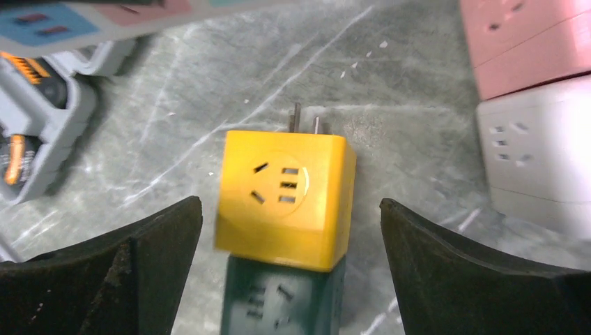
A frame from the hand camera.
Suppose the image were accidentally flipped horizontally. Would the pink cube at (528, 36) then show up to the right or left of the yellow cube adapter at (288, 170)?

left

Poking the pink cube at (528, 36) so it drifts away from the yellow cube adapter at (288, 170): left or right side, as the camera sees it?

left

With a gradient filter shading the lower part of the frame, which of the pink cube at (528, 36) or the yellow cube adapter at (288, 170) receives heavier shading?

the yellow cube adapter

